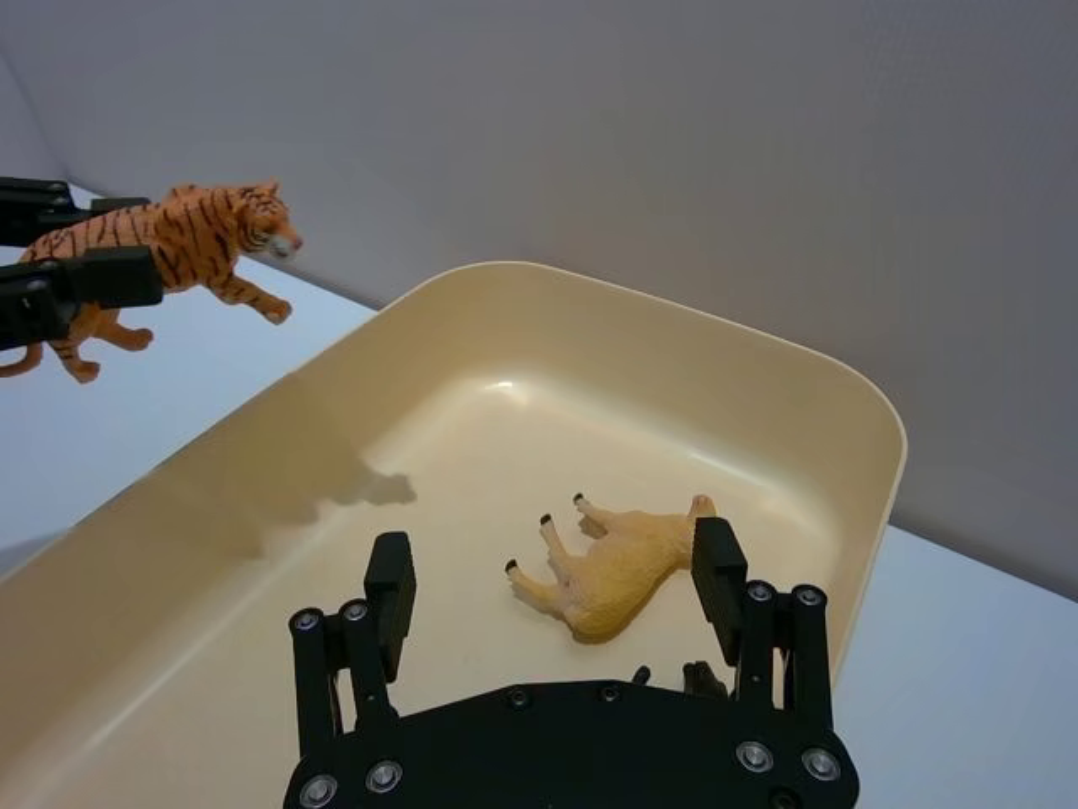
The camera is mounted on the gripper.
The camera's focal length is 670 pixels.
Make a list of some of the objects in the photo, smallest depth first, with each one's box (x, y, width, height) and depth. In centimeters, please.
yellow toy animal: [505, 494, 213, 145], 28.1 cm
beige plastic bin: [0, 263, 906, 546], 28.1 cm

